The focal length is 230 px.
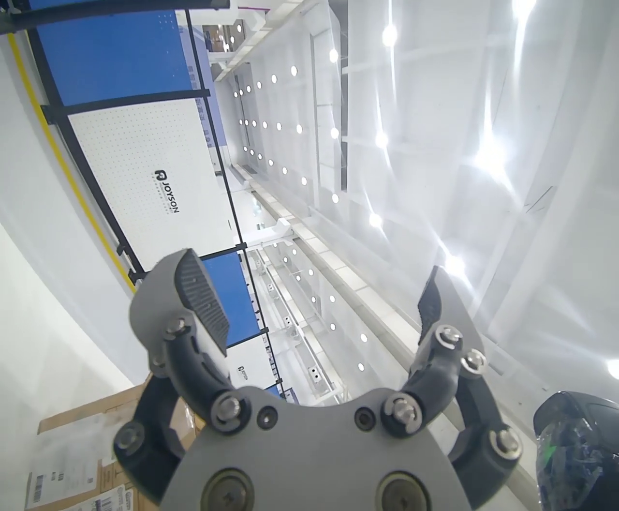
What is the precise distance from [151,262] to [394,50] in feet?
15.872

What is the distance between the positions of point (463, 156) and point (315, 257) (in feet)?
15.617

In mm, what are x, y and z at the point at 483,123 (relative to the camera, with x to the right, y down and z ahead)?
(2381, -1868, 3133)

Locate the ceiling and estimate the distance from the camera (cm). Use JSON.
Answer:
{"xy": [435, 122], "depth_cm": 367.3}

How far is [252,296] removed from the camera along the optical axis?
3144mm

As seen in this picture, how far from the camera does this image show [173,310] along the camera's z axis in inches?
3.33

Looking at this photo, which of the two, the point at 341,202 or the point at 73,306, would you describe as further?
the point at 341,202

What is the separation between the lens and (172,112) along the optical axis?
6.108 ft

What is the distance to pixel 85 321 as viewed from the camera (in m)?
1.438

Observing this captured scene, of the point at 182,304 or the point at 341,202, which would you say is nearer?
the point at 182,304

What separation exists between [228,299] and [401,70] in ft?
14.979

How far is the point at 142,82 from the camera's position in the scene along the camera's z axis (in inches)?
66.24

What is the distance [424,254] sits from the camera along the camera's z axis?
470.6 centimetres

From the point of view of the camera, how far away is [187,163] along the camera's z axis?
6.805 feet

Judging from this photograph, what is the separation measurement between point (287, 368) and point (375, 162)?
5798 mm

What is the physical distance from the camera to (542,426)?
1.331 ft

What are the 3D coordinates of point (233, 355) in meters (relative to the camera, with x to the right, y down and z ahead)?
(-1.179, 1.442, 3.299)
